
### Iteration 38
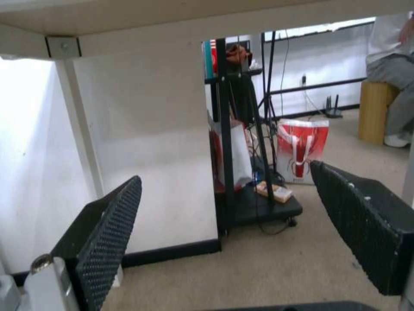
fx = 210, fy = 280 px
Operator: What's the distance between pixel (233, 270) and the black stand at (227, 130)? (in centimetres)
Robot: 44.1

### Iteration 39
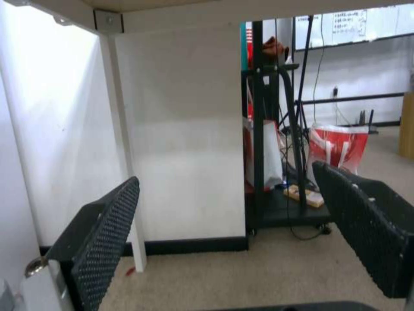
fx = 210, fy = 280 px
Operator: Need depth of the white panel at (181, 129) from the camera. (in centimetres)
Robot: 80.1
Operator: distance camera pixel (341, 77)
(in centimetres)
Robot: 263.8
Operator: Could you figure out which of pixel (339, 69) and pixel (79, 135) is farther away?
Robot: pixel (339, 69)
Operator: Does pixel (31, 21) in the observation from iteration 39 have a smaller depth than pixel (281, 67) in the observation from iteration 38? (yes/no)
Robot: Yes
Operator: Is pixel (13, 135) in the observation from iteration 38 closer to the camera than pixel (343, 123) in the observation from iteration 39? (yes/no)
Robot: Yes
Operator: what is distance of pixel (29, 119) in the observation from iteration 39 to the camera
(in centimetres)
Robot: 82.6
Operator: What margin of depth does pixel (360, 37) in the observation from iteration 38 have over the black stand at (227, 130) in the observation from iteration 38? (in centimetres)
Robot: 175.1
